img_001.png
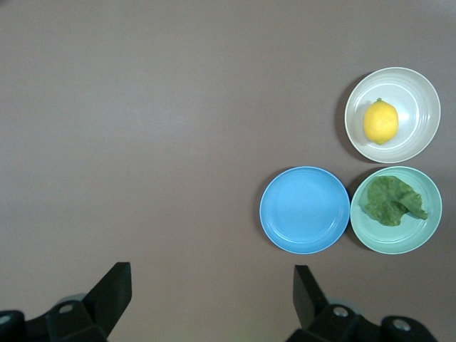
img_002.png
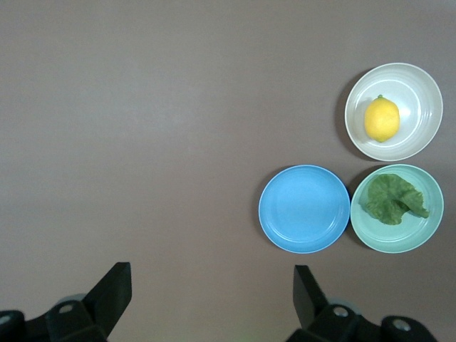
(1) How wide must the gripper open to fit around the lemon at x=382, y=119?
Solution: 2.7 inches
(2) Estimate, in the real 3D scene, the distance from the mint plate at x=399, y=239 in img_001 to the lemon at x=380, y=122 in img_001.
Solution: 10.9 inches
